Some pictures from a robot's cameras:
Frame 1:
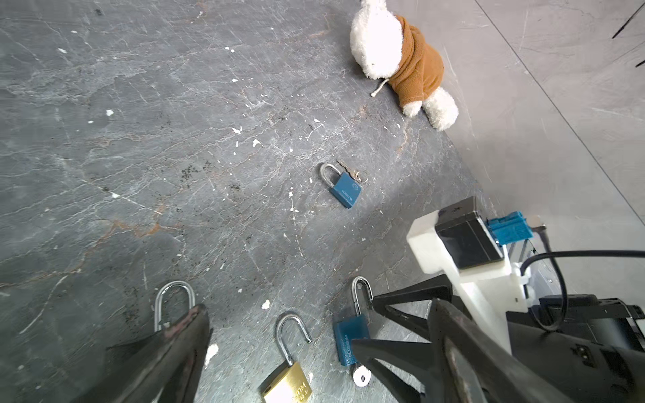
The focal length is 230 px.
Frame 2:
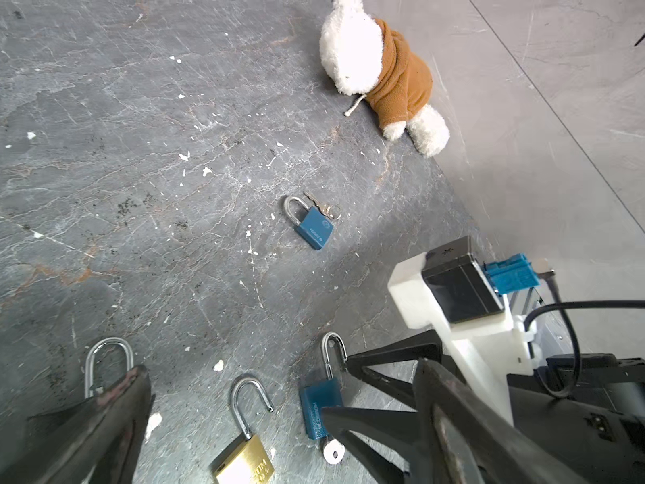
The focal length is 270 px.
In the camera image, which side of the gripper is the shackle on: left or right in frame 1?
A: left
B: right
A
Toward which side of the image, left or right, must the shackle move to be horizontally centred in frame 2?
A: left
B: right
B
